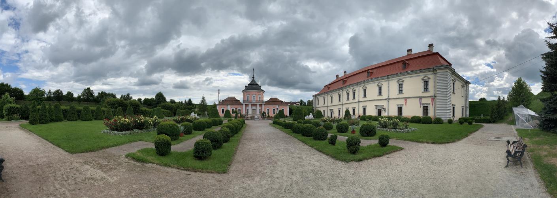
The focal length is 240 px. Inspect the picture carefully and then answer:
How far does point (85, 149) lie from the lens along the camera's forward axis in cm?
927

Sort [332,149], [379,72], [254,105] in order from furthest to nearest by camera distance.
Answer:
[254,105] > [379,72] > [332,149]

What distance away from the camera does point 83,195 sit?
5438 millimetres

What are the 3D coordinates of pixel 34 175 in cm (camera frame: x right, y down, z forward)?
(-662, 206, 638)

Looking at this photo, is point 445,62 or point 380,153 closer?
point 380,153

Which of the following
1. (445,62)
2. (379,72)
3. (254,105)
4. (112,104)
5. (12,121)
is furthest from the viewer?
(254,105)

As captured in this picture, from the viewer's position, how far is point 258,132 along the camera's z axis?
66.3ft

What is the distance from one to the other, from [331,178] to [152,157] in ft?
20.5

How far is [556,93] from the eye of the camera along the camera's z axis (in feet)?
45.0

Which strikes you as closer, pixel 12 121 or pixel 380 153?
pixel 380 153

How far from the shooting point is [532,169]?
7363 mm

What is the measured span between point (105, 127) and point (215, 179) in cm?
1634

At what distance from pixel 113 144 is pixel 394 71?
32.9 metres

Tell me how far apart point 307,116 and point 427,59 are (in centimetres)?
2095

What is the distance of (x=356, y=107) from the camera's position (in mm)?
40406

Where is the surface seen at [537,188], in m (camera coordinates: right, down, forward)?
(6.49, 2.25, 5.91)

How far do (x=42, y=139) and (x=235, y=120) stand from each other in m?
12.8

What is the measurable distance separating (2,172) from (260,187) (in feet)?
23.2

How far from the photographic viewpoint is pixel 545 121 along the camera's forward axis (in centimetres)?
1413

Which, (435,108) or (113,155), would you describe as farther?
(435,108)

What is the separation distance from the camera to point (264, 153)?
10430 mm

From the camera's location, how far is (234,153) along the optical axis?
10195 mm

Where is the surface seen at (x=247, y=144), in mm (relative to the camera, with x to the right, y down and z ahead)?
(-1751, 2521, 13133)
